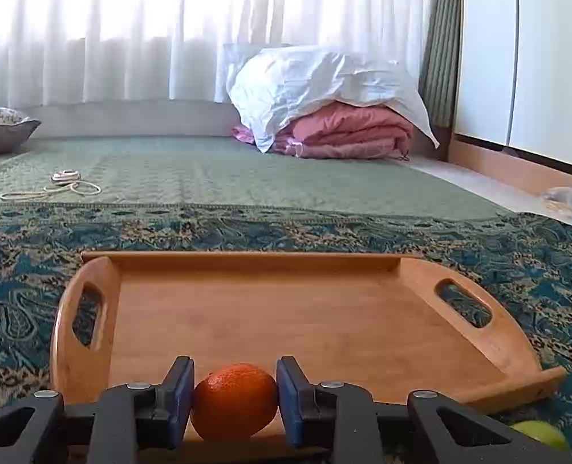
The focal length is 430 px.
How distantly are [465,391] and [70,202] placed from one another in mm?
601

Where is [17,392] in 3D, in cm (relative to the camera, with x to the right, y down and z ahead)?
(-17.0, 10.2, 21.9)

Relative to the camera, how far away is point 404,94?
1502 millimetres

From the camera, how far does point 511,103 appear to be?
4.554 ft

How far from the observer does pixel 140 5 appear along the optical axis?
1.442 m

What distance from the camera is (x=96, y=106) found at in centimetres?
153.6

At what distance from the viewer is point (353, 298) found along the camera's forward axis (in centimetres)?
40.9

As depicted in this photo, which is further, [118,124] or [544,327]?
[118,124]

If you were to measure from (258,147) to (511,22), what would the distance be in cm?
110.0

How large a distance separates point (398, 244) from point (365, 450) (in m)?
0.541

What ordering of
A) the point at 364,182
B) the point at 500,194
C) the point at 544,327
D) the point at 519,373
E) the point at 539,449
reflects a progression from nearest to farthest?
the point at 539,449 → the point at 519,373 → the point at 544,327 → the point at 364,182 → the point at 500,194

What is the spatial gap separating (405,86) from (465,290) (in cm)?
132.0

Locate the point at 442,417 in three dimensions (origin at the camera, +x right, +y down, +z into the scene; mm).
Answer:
(38, 42, 88)

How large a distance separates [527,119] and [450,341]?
1315 mm

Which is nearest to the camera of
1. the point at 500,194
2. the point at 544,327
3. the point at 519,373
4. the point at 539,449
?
the point at 539,449

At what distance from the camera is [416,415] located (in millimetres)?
87

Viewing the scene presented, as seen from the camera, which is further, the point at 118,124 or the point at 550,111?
the point at 118,124

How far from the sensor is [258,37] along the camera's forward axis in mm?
1627

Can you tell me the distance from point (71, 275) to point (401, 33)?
1.850 m

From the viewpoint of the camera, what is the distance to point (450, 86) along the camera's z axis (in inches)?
68.68

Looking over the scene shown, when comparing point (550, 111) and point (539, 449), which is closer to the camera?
point (539, 449)

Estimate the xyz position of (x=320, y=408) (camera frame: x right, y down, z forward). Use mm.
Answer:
(9, 44, 99)

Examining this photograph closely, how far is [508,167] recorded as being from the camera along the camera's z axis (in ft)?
4.742
